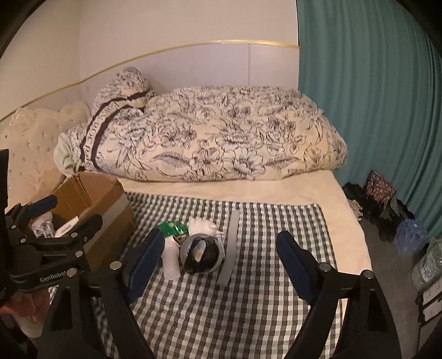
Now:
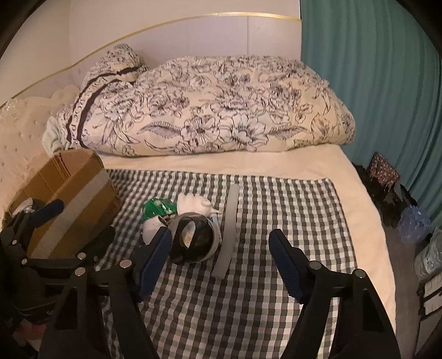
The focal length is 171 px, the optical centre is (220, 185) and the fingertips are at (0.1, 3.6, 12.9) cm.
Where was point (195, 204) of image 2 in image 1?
[203, 226]
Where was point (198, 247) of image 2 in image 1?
[206, 261]
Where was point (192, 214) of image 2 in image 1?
[202, 235]
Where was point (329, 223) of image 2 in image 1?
[315, 241]
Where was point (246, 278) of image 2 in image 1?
[245, 286]
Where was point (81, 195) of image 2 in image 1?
[105, 215]
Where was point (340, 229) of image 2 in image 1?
[324, 246]
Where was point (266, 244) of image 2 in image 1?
[261, 259]
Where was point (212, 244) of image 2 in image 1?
[217, 259]
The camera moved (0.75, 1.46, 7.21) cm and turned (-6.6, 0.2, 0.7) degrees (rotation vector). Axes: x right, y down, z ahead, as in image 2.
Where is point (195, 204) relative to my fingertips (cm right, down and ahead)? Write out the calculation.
Same point in image 1: (203, 226)
Lens distortion: small
Corrected for the turn = (203, 226) rotated by (6.6, -0.2, -0.7) degrees = (203, 206)
Shift in x = 203 - 195 = 8 px, too small to triangulate
Depth by eye: about 29.9 cm
Right of the camera = (x - centre x) * depth / focal length = (195 - 220) * 29.9 / 171 = -4.4 cm
Down from the camera = (y - centre y) * depth / focal length = (204 - 185) * 29.9 / 171 = 3.3 cm
From the fingertips = (right, down, depth) - fingertips = (-4.4, 3.3, 29.9) - (0.1, 3.6, 12.9) = (-4.5, -0.3, 17.0) cm
Between the fingers? no
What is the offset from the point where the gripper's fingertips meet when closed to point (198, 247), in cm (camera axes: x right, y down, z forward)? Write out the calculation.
Same point in image 1: (206, 261)
Lens distortion: too large to triangulate
Depth by eye: about 23.4 cm
Right of the camera: about -3.2 cm
Down from the camera: about 9.0 cm
From the fingertips = (right, down, depth) - fingertips = (-3.2, 9.0, 23.4) - (0.1, 3.6, 12.9) = (-3.3, 5.4, 10.5) cm
Between the fingers? no
